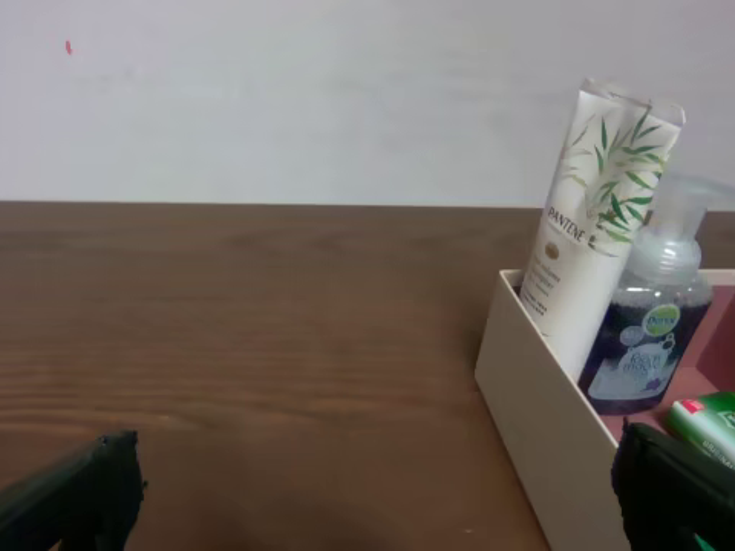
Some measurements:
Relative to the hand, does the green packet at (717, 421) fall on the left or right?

Relative to the end effector, the green packet at (717, 421) falls on the right.

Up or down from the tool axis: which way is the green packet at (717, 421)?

In the gripper's frame, the vertical direction toward the green packet at (717, 421) is down.

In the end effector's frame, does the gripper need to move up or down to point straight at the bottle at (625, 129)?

For pointing at the bottle at (625, 129), the required vertical shift in the gripper's frame is up.

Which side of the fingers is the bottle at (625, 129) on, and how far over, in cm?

The side offset from the fingertips to the bottle at (625, 129) works out to 12.0 cm to the right.

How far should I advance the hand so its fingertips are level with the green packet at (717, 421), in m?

Moving straight along its axis, the tool tip reaches the level of the green packet at (717, 421) after 0.165 m.

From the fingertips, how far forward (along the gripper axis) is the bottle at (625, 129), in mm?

The axial distance from the jaws to the bottle at (625, 129) is 167 mm.

